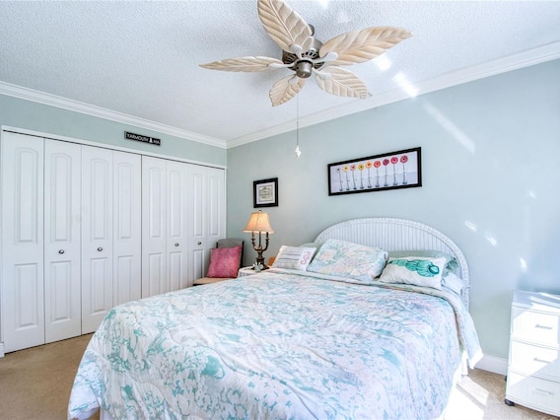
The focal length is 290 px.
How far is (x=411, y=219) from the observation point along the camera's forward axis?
106 inches

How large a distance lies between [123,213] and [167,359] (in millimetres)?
2673

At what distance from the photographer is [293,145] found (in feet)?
12.1

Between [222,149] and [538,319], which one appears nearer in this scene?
[538,319]

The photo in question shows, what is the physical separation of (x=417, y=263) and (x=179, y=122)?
3.16 metres

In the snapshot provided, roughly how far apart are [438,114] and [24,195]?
3956mm

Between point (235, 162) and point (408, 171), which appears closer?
point (408, 171)

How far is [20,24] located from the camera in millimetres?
1860

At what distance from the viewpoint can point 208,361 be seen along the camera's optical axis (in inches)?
43.7

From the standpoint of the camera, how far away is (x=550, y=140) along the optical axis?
6.73 ft

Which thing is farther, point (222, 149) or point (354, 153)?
point (222, 149)

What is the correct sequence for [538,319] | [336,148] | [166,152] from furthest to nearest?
[166,152], [336,148], [538,319]

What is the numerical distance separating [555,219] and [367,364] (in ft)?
6.49

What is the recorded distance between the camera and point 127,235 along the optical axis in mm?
3489

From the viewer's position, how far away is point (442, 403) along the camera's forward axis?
134cm

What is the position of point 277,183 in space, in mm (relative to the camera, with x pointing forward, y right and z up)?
(3853, -29, 350)

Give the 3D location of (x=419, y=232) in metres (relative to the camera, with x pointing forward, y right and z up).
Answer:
(2.59, 1.27, -0.20)

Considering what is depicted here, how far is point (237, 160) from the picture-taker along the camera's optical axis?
4425 mm

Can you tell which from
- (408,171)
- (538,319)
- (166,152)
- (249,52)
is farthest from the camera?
(166,152)

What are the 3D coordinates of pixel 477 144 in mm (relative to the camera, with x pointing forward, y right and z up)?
(2344, 1635, 542)

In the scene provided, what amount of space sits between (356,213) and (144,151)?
2.71 metres

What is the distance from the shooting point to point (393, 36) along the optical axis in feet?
4.86

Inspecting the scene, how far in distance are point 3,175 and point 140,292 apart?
1.80 m
